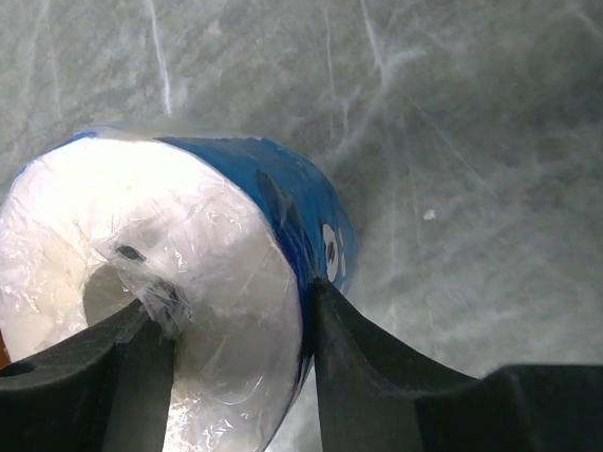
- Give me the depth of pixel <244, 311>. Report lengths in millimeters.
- 123mm
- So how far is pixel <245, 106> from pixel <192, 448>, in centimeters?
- 17.3cm
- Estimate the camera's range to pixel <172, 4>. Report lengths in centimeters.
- 24.9cm
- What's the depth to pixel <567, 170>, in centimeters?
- 21.4cm
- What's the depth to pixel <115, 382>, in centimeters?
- 7.8cm
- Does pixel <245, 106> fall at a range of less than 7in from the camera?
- no
